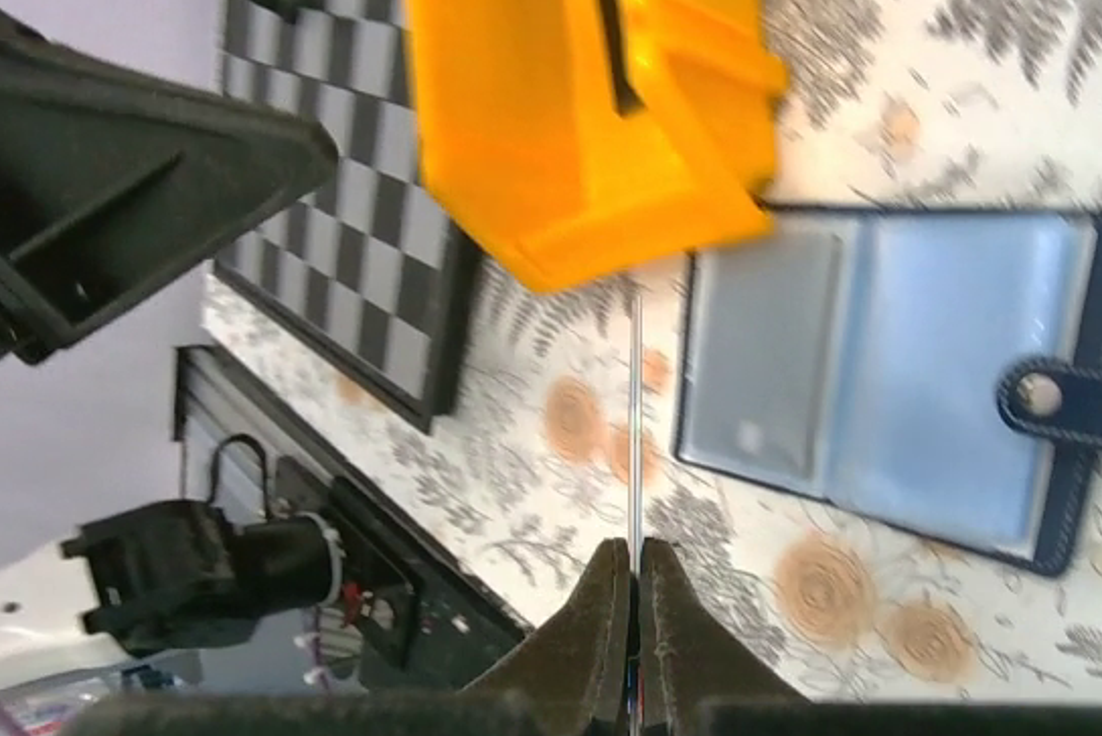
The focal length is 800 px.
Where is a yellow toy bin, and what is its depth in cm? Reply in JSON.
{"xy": [596, 96], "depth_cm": 34.1}
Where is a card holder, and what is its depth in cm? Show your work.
Pixel: (908, 370)
Opposite edges: (912, 530), (921, 212)
Size in the image = sqrt((921 - 912)**2 + (530 - 212)**2) = 318 px
True size ~ 10.0 cm
Depth = focal length * true size / size in the image = 800 * 10.0 / 318 = 25.2 cm
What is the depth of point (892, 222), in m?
0.253
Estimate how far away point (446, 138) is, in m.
0.302
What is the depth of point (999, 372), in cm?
23.2
